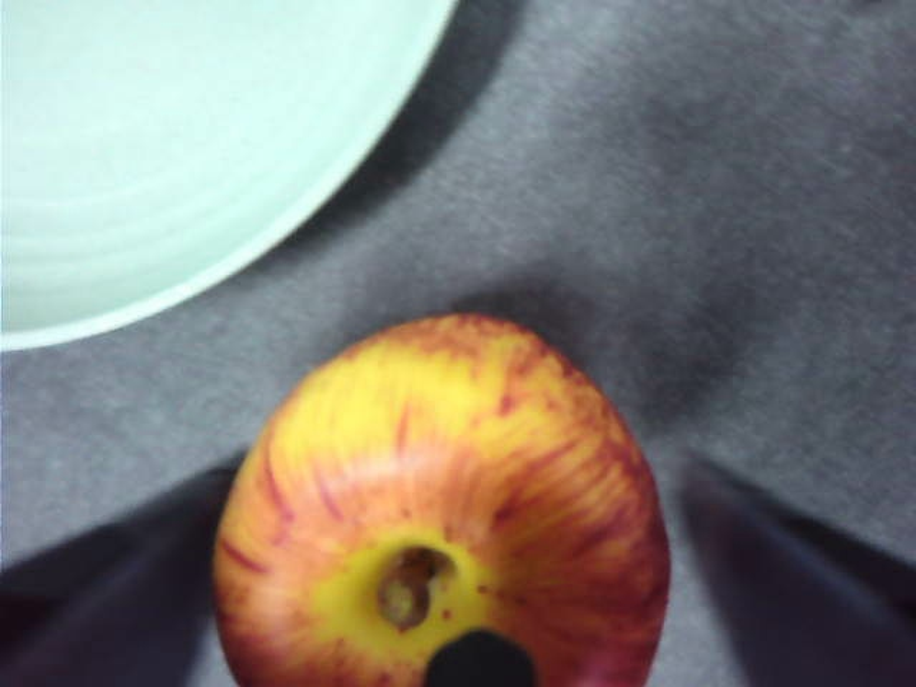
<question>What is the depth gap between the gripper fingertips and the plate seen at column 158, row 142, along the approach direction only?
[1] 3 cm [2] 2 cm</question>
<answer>[1]</answer>
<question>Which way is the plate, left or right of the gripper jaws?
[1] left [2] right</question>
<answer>[1]</answer>
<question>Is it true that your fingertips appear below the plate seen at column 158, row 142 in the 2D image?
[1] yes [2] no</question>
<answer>[1]</answer>
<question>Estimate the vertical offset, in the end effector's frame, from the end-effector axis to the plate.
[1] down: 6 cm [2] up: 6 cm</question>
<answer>[2]</answer>
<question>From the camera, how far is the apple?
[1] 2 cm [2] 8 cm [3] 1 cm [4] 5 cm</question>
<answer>[2]</answer>
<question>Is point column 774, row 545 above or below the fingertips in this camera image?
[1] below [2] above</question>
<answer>[1]</answer>
